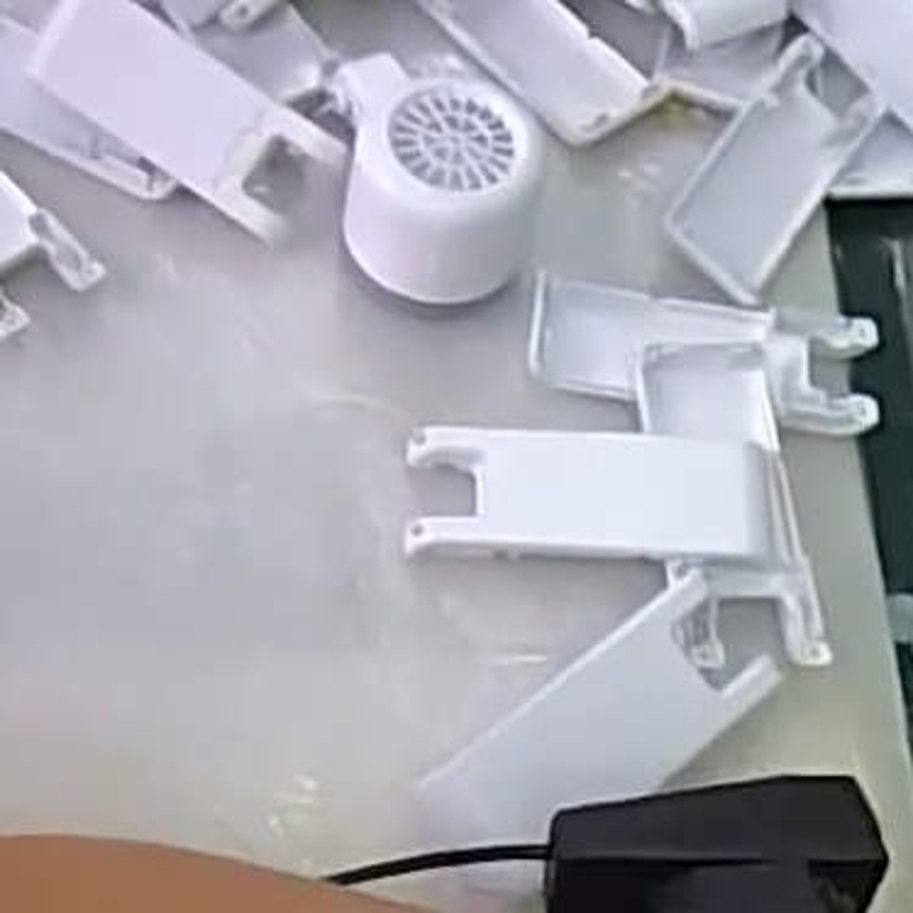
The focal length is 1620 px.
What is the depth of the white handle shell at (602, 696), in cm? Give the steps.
Edges: (421, 829), (707, 602)
Real span ≈ 9.6 cm
Apparent span = √((707 - 421)² + (829 - 602)²) = 365 px
Depth = focal length × real span / apparent span = 1620 × 9.6 / 365 = 42.6 cm
